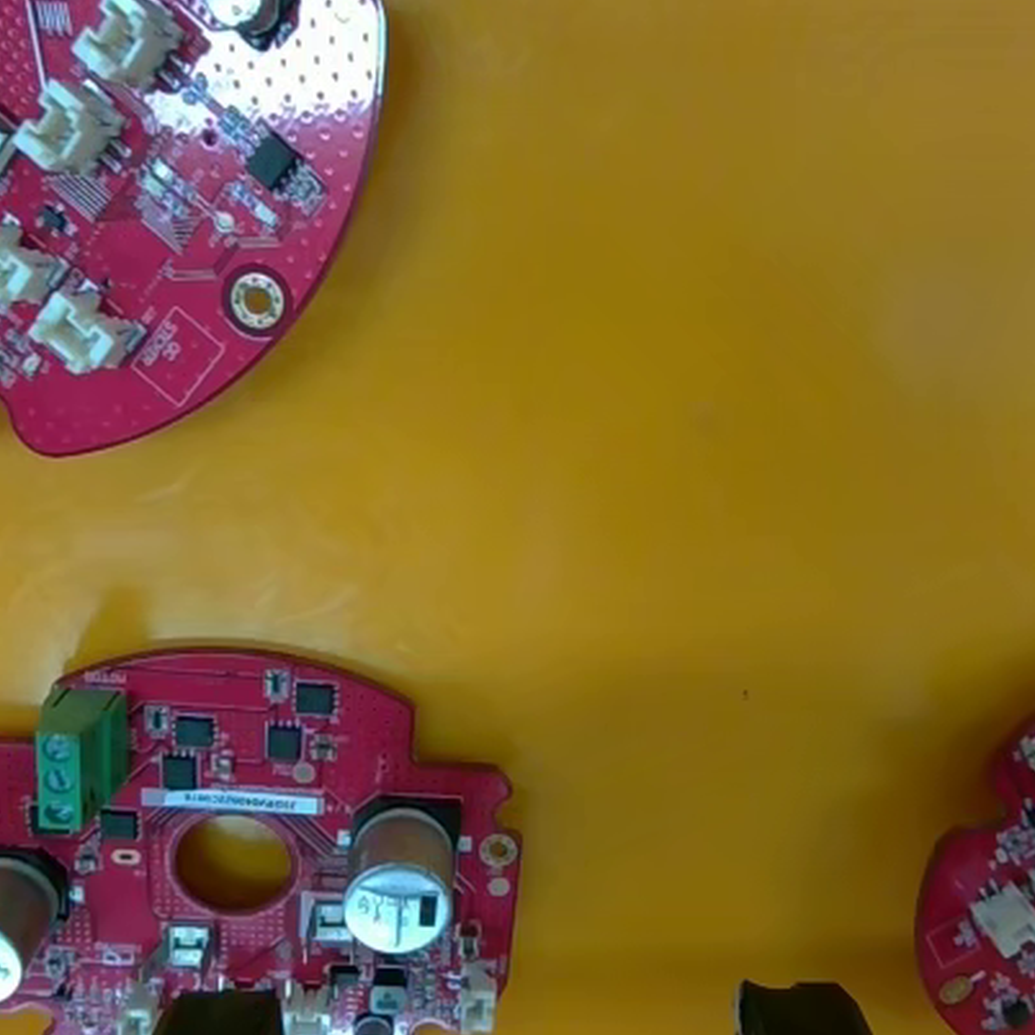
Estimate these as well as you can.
### width check, the metal cylinder near x=402, y=871 vs 0.033 m: is it wider
no

### How much does the metal cylinder near x=402, y=871 measure along its longest side in m? Roughly is fine. Tell me briefly.
Along its longest axis, the metal cylinder near x=402, y=871 measures 0.02 m.

### How far away from the viewer does the metal cylinder near x=402, y=871 sit in m? Roughly is fine. Tell me briefly.
Looking through the camera, the metal cylinder near x=402, y=871 is about 0.14 m away.

